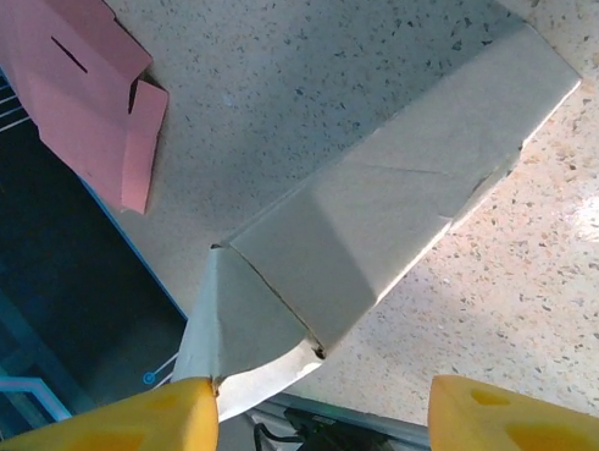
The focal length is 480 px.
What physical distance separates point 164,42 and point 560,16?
0.837 feet

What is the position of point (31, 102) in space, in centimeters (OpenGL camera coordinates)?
(-27.9, 12.8, -50.3)

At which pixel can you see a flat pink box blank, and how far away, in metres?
[59,58], 0.390 metres

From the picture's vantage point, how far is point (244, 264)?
0.331ft

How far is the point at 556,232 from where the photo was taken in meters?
0.188

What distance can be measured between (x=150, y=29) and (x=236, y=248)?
0.277 metres

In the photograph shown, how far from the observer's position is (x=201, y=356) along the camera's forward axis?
0.327 feet

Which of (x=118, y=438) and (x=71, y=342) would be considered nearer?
(x=118, y=438)

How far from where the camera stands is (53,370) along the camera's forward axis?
686 mm

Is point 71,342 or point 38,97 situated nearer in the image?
point 38,97

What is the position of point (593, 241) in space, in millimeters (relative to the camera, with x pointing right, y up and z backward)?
(113, -6, -179)

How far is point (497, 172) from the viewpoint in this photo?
0.126 meters

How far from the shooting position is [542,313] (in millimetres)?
218

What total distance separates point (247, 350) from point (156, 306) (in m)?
0.715

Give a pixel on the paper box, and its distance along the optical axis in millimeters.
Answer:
(388, 193), 116 millimeters

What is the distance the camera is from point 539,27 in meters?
0.150

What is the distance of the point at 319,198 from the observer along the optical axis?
111mm

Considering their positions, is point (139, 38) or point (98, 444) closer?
point (98, 444)

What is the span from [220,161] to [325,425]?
0.314 metres
